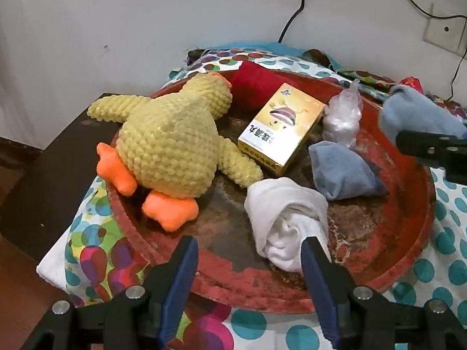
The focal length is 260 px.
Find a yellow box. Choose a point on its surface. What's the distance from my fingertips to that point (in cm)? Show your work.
Where the fingertips would meet: at (248, 239), depth: about 13.1 cm
Yellow box: at (281, 129), depth: about 24.6 cm
Forward = object depth - fingertip depth = 24.6 - 13.1 = 11.5 cm
Right of the fingertips: about 3.1 cm
Down from the fingertips: about -7.5 cm
Total distance = sqrt(forward^2 + right^2 + down^2) = sqrt(11.5^2 + 3.1^2 + (-7.5)^2) = 14.1 cm
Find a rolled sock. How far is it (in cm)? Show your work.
Position in the image: (287, 218)
Edges: (251, 227), (327, 223)
Span in pixels = sqrt((327 - 251)^2 + (227 - 223)^2) = 76 px
Physical span: about 5.5 cm
Depth = focal length * physical span / span in pixels = 260 * 5.5 / 76 = 18.8 cm
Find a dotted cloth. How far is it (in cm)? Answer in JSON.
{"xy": [466, 218], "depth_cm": 23.2}
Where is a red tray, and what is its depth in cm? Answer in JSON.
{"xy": [403, 252], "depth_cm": 17.3}
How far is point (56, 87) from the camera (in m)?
0.695
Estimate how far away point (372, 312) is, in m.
0.064
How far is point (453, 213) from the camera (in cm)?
23.6
